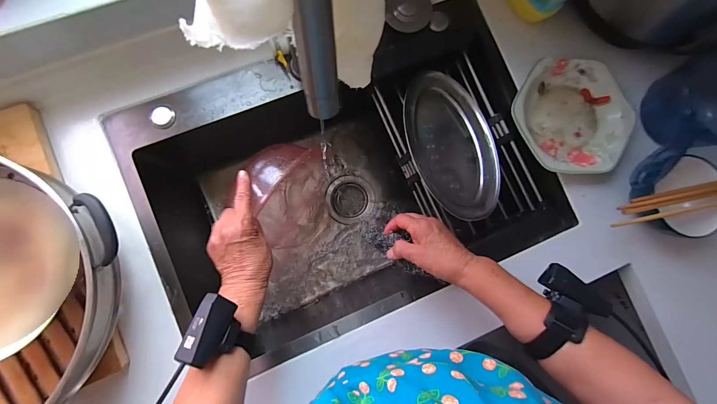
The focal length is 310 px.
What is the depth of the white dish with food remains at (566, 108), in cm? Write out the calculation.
Endpoints: (512, 115), (636, 116)
Real span ≈ 20.1 cm
Apparent span = √((636 − 512)² + (116 − 115)²) = 124 px
Depth = focal length × real span / apparent span = 310 × 20.1 / 124 = 50.2 cm
